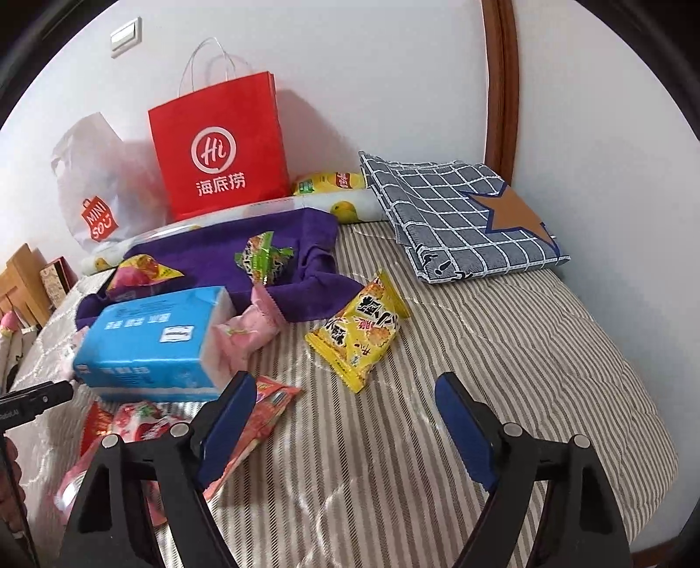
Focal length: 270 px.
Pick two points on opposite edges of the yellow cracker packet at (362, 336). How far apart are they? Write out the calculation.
Real size ~ 8.0 cm
Endpoints: (331, 364), (403, 301)
Size in pixels = sqrt((403 - 331)**2 + (364 - 301)**2) = 96 px
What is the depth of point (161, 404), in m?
0.181
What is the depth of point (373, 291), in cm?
19.8
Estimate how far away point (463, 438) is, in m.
0.078
